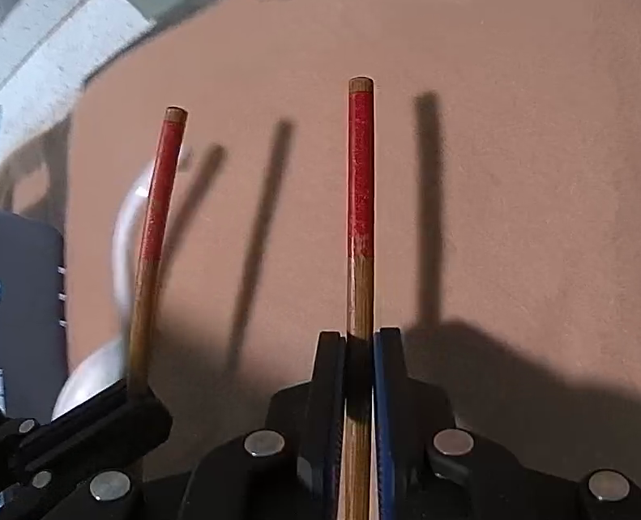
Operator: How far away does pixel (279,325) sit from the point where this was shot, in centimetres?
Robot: Roughly 17.0 cm.
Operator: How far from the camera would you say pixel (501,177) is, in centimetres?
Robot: The depth is 12.9 cm.
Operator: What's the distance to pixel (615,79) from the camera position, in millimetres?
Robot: 111 mm from the camera.
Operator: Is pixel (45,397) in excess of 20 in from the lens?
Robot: no
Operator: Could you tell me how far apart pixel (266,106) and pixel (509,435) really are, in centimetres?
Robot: About 14.1 cm, straight-line.
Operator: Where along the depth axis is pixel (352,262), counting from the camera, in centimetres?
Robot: Looks like 12.3 cm.
